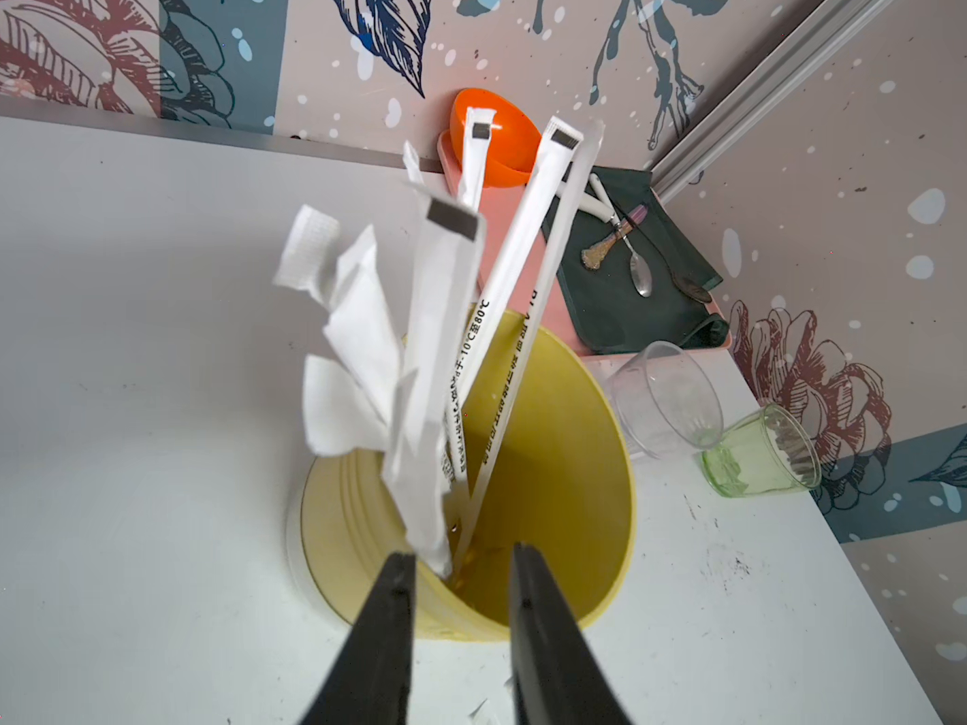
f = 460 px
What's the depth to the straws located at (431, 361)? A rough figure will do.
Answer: 4 inches
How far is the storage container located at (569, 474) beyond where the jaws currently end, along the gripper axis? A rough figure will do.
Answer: 4 inches
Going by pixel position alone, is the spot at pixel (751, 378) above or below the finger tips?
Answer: above
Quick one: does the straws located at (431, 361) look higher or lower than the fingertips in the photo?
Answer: higher
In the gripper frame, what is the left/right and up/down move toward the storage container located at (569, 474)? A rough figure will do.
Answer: right: 2 inches and down: 3 inches
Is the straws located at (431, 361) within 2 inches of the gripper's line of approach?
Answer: yes
